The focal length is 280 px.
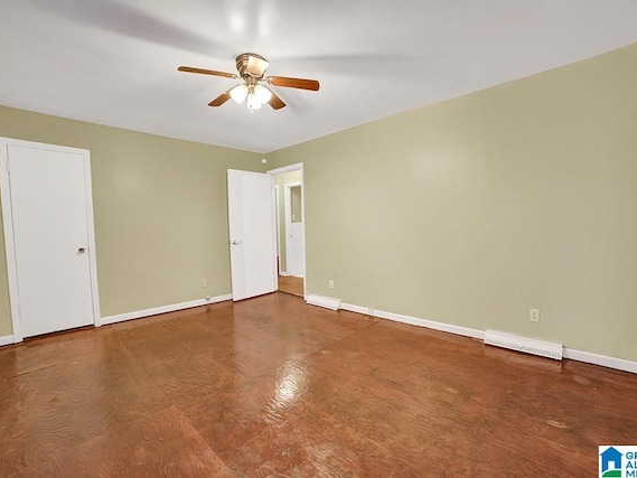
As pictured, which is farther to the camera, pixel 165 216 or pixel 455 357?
pixel 165 216

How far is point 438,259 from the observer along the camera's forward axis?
317 centimetres

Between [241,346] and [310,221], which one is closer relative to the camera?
[241,346]

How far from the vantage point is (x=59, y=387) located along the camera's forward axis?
89.2 inches

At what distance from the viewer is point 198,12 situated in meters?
1.76

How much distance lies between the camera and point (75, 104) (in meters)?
3.02

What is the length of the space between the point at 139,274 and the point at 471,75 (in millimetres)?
4530

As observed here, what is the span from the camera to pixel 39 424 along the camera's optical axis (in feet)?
6.05

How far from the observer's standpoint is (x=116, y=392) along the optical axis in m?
2.18

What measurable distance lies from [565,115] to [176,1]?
3.04 meters

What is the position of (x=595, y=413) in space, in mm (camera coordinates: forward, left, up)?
(1749, -1757, -1108)

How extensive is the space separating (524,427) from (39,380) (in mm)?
3606

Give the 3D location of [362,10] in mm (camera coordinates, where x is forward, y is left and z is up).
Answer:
(1733, -273, 1406)

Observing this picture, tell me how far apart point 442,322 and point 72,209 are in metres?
4.53

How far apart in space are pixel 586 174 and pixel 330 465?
9.42 ft

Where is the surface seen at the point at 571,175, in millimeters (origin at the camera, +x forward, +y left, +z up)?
(2349, -2155, 542)

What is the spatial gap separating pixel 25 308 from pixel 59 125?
210 centimetres

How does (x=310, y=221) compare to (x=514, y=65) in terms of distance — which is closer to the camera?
(x=514, y=65)

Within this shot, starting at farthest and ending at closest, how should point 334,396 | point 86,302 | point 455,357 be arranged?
point 86,302, point 455,357, point 334,396

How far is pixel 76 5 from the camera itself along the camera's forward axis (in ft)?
5.54

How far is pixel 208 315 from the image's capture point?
402 centimetres

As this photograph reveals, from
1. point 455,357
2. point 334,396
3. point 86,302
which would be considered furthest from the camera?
point 86,302

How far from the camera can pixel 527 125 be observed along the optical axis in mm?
2537
